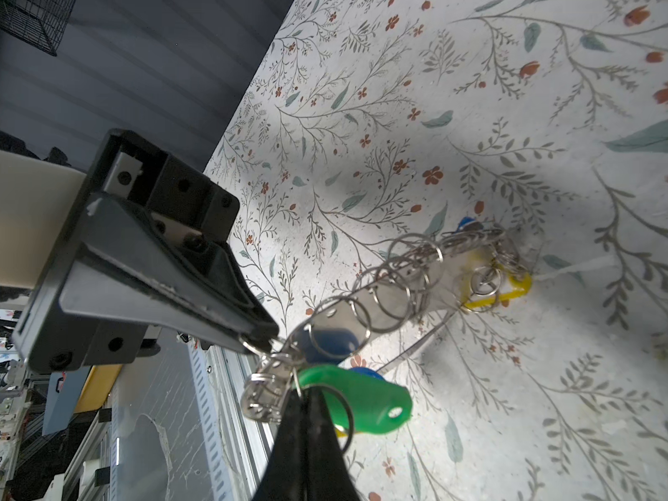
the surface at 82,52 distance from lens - 17in
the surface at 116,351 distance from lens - 5in
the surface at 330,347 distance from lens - 4in
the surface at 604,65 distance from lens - 8in
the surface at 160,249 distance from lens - 4in
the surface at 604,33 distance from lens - 8in
